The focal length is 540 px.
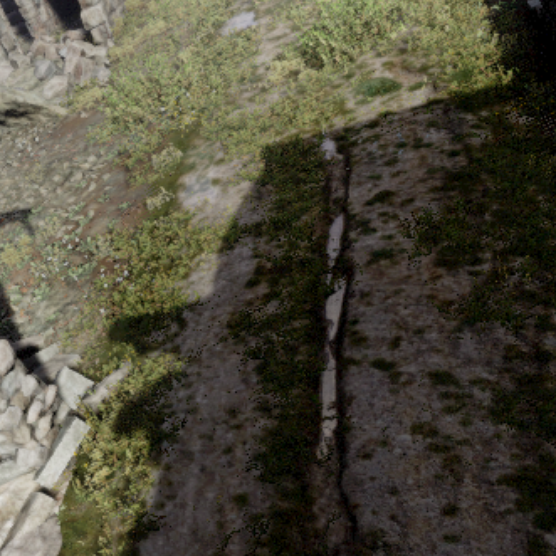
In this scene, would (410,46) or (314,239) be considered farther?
(410,46)

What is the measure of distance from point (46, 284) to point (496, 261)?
5340mm

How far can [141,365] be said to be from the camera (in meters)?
5.39

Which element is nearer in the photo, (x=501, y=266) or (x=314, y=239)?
(x=501, y=266)

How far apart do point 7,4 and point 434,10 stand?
55.4 feet

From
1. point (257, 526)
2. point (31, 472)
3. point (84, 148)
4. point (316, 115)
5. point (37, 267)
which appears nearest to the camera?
point (257, 526)

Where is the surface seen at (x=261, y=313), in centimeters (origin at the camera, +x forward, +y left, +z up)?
(536, 20, -38)

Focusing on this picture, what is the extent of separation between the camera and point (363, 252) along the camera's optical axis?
230 inches

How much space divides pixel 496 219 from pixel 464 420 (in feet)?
7.63

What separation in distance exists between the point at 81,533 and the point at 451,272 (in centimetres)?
401

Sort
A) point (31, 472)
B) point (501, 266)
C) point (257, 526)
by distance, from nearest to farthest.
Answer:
1. point (257, 526)
2. point (31, 472)
3. point (501, 266)

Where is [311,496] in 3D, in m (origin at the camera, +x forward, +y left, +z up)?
(3.92, -0.24, -1.64)

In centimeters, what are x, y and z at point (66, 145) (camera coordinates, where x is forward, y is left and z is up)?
(1040, 415, 253)

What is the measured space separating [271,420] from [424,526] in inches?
56.8

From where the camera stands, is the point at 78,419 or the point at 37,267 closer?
the point at 78,419

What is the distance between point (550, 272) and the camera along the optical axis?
16.2 ft

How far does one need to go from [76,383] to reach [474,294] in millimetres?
3831

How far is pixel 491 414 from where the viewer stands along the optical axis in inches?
162

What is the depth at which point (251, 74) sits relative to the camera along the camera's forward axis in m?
9.81

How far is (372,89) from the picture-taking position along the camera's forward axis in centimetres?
829

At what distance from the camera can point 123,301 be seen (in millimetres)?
6367

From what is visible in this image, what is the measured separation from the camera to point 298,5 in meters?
11.5

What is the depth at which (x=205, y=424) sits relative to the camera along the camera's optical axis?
458cm
